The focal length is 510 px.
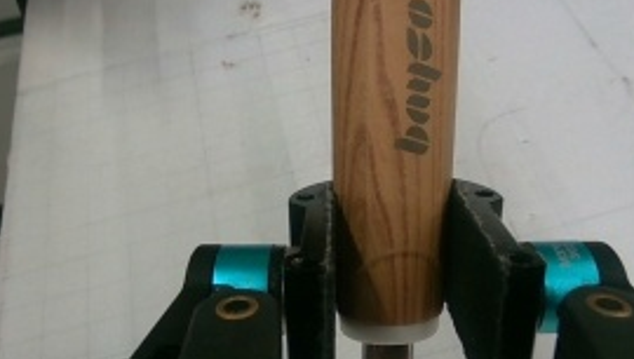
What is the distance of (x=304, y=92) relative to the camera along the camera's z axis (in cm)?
32.3

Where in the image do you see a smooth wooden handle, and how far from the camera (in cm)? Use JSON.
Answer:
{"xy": [393, 102], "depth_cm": 8.8}

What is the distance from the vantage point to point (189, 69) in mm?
346

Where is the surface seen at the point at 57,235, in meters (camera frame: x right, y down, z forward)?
(-0.143, 0.031, 0.286)

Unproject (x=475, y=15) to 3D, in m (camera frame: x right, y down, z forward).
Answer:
(0.106, -0.110, 0.343)

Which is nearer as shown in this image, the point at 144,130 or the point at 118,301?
the point at 118,301

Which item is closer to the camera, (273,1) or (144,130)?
(144,130)

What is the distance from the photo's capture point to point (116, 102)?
1.107ft

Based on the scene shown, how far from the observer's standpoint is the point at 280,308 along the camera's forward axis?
0.073m

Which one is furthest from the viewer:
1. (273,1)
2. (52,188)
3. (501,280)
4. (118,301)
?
(273,1)

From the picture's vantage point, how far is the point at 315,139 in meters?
0.301

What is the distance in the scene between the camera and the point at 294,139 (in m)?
0.303

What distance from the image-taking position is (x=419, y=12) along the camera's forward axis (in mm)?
87

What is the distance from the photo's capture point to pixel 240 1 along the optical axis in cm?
37.8

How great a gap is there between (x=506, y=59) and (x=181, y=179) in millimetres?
210

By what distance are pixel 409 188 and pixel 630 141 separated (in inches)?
9.61

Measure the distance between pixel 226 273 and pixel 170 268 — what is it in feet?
0.666

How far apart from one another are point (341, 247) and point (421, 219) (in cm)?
1.5
